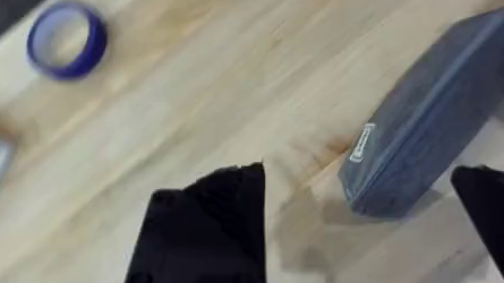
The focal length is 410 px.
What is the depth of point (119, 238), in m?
0.47
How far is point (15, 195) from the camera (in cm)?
50.8
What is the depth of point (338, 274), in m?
0.40
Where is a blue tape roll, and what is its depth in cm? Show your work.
Location: (60, 14)
Edges: (47, 74), (87, 7)
Size in the image = √((87 − 47)² + (74 − 7)²) = 78 px
Physical size ≈ 9.6 cm
Depth = focal length × physical size ÷ size in the image = 410 × 9.6 ÷ 78 = 50.5 cm
